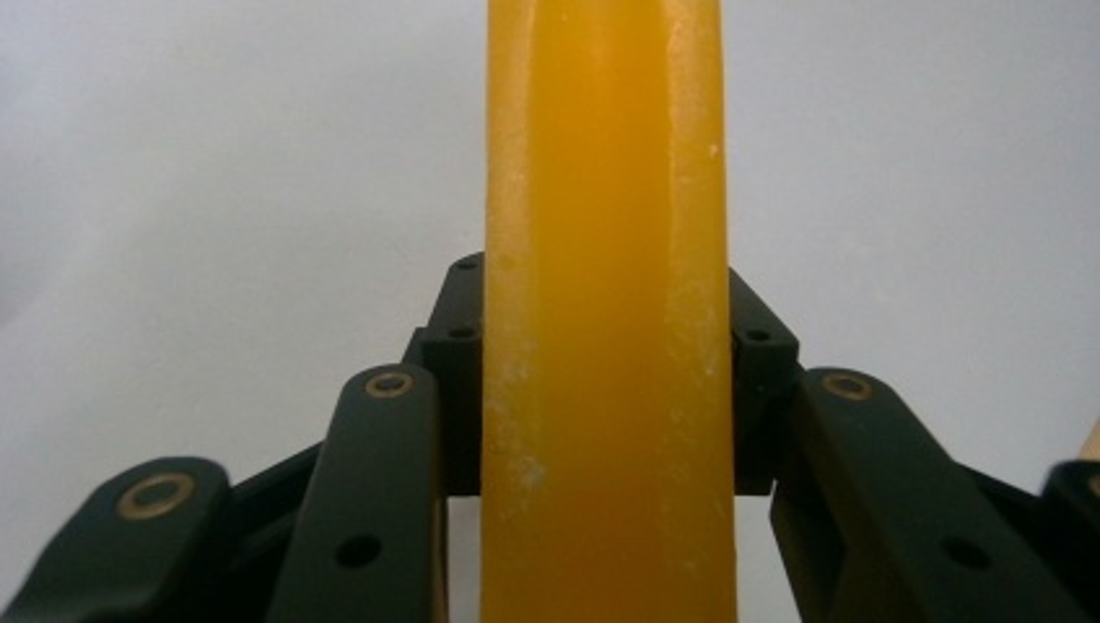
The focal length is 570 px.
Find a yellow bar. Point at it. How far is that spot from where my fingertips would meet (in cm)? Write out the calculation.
Where the fingertips would meet: pixel (575, 287), depth ≈ 10.8 cm
Yellow bar: pixel (608, 429), depth ≈ 7.1 cm
Ahead = object depth − fingertip depth = 7.1 − 10.8 = -3.7 cm
Right of the fingertips ≈ 0.3 cm
Down from the fingertips ≈ 2.0 cm
Straight-line distance = √(ahead² + right² + down²) = √((-3.7)² + 0.3² + 2.0²) = 4.2 cm
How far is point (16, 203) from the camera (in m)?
0.156
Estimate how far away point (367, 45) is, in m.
0.185
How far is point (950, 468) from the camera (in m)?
0.061
